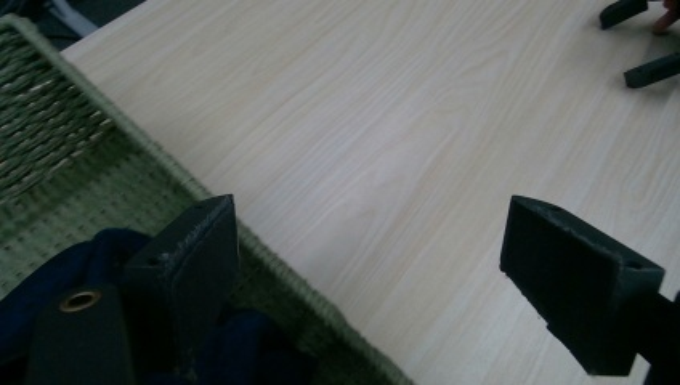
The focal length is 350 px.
| viewer distance to the dark blue cloth located at column 105, row 257 | 6.2 in. |
| viewer distance to point column 58, row 233 | 10.6 in. |
| viewer distance to the bare table located at column 385, row 121 | 12.8 in. |
| viewer distance to point column 68, row 31 | 54.7 in. |
